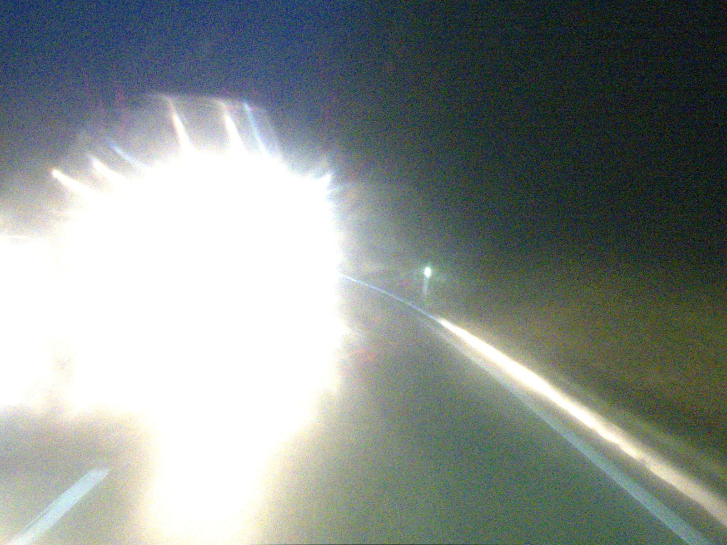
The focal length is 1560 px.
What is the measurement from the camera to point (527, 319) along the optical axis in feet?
99.4

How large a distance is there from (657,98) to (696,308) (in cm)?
1523

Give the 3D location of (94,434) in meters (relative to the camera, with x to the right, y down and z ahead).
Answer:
(-2.10, 1.25, 12.17)

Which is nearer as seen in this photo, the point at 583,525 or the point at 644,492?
the point at 583,525

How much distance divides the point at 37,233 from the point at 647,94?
2526 centimetres

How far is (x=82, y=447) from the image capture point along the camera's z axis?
11800 mm

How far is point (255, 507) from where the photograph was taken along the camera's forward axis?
9.19 meters

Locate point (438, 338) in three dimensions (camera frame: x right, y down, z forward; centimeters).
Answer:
(123, 109, 2574)

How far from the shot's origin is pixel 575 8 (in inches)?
1433

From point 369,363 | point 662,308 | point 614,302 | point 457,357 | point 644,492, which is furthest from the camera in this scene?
point 614,302

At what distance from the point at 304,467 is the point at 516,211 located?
44.4m

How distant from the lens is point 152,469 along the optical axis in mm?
10439

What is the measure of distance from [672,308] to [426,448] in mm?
10969

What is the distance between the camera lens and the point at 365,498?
934cm

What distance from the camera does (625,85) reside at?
37.3 metres

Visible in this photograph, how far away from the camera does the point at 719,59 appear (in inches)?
1165

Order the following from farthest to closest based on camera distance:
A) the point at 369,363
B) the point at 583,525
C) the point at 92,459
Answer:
the point at 369,363
the point at 92,459
the point at 583,525

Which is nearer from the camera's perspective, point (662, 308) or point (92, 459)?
point (92, 459)

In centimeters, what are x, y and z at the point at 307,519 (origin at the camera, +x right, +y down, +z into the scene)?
(-31, 138, 878)

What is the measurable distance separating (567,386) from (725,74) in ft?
49.9

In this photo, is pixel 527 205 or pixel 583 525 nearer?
pixel 583 525

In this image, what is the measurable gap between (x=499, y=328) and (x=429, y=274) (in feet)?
60.7

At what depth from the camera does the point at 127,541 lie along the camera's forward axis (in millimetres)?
8021
